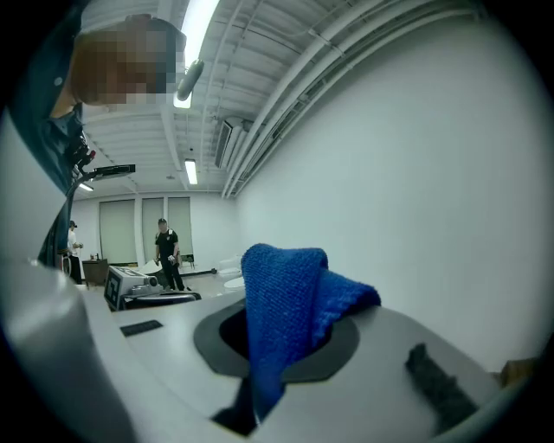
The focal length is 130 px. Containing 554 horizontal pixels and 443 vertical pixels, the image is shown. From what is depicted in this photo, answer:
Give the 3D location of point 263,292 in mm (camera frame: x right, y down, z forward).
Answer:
(-10, 40, 68)

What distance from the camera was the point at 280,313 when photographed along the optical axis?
0.062 m

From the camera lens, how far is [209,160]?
2.532m

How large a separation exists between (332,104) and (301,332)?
185.9 cm

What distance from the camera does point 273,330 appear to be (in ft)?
0.199

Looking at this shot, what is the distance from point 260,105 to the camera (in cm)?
146.1

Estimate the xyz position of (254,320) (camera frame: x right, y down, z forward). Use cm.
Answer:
(-1.6, 5.9, 6.6)

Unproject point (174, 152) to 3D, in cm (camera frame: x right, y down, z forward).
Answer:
(-201.8, -130.0, 188.8)

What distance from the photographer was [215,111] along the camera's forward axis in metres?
1.401

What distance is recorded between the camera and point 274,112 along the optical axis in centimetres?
154.0

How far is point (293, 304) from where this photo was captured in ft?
0.204

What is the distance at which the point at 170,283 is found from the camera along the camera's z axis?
6.433 feet

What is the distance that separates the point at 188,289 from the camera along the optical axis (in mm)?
2164
